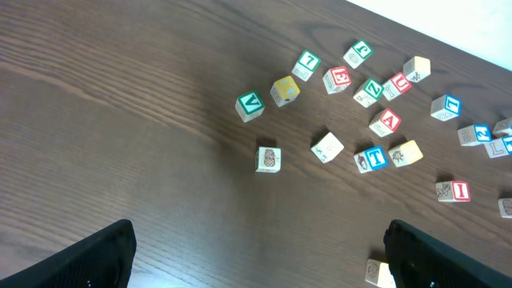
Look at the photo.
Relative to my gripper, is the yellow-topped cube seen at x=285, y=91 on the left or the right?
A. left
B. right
B
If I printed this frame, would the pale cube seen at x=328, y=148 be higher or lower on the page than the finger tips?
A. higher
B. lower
A
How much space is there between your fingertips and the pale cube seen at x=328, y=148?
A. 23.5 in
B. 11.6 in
B
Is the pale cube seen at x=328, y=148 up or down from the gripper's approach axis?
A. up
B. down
B
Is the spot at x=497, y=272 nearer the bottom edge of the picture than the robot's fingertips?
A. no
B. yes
B
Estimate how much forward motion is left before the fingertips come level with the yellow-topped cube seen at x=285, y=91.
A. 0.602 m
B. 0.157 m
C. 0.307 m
C
